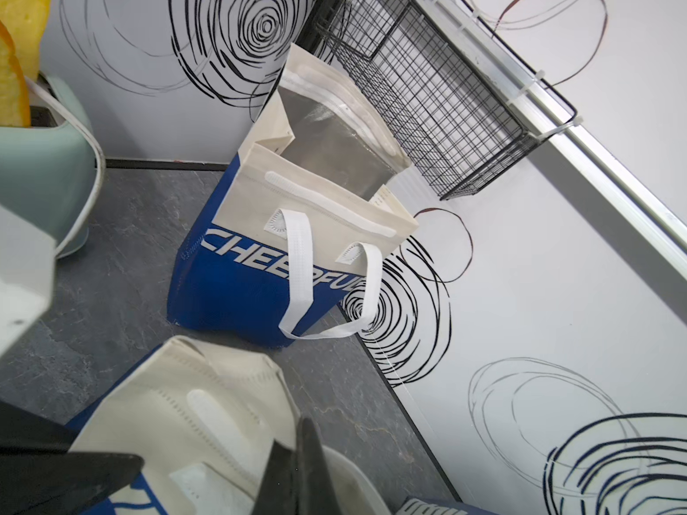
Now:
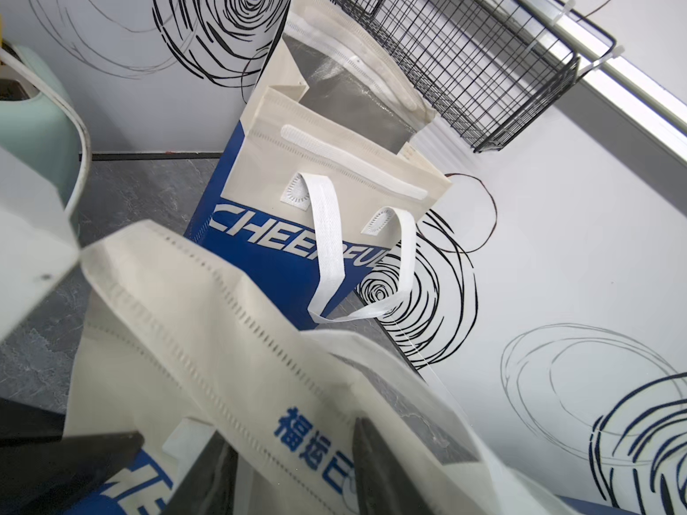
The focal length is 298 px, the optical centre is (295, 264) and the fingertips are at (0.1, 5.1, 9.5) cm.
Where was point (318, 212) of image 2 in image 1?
[293, 244]
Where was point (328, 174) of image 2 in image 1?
[305, 211]
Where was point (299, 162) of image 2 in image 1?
[280, 200]
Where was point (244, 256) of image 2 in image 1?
[230, 274]
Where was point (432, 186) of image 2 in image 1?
[401, 227]
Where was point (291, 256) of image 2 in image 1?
[272, 276]
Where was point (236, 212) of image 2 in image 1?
[225, 236]
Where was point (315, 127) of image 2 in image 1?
[294, 174]
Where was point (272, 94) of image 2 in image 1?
[257, 148]
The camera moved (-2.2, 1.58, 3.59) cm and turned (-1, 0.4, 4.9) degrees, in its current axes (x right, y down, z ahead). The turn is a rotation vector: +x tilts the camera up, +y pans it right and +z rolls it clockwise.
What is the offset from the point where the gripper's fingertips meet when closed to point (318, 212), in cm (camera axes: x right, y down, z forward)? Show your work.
Match in image 1: (293, 244)
Lens distortion: small
With the camera's turn undone = (293, 244) rotated by (1, -0.4, -4.9) degrees = (289, 239)
Shift in x = 289 - 318 = -29 px
Pixels from centre = 289 - 295 = -6 px
Depth = (focal length * move right - pixels from centre * move ahead) / shift = (298 * (-2.2) - (-6) * 3.59) / (-29) = (-655.6 - (-21.54)) / (-29) = -634.06 / (-29) = 21.9 cm
Right of the camera ~ 1.7 cm
Down from the camera ~ -3.5 cm
From the fingertips = (right, down, depth) - fingertips = (1.7, -3.5, 21.9) - (0.1, 5.1, 9.5) = (1.6, -8.6, 12.4) cm
If I closed now, would that point be between the fingertips? no
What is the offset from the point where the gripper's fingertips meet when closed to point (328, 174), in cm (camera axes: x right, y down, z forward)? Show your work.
Match in image 1: (305, 211)
Lens distortion: small
With the camera's turn undone = (305, 211) rotated by (1, -0.4, -4.9) degrees = (298, 205)
Shift in y = 205 - 174 = 31 px
Pixels from centre = 205 - 264 = -59 px
Depth = (focal length * move down - pixels from centre * move ahead) / shift = (298 * 1.58 - (-59) * 3.59) / 31 = (470.84 - (-211.81)) / 31 = 682.65 / 31 = 22.0 cm
Right of the camera ~ 2.4 cm
Down from the camera ~ -6.2 cm
From the fingertips = (right, down, depth) - fingertips = (2.4, -6.2, 22.0) - (0.1, 5.1, 9.5) = (2.3, -11.3, 12.5) cm
If I closed now, would that point be between the fingertips? no
